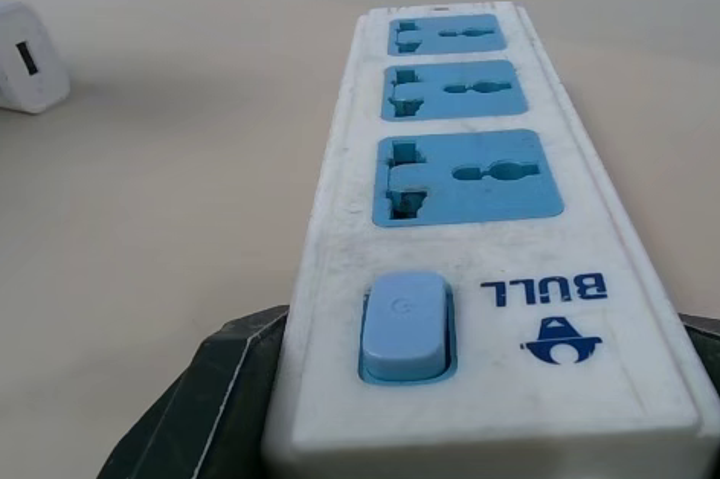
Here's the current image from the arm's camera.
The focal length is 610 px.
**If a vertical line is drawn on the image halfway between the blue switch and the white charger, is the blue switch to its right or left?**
right

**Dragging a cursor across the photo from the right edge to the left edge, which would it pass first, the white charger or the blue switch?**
the blue switch

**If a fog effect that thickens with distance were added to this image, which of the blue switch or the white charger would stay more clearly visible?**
the blue switch

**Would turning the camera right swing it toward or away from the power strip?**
toward

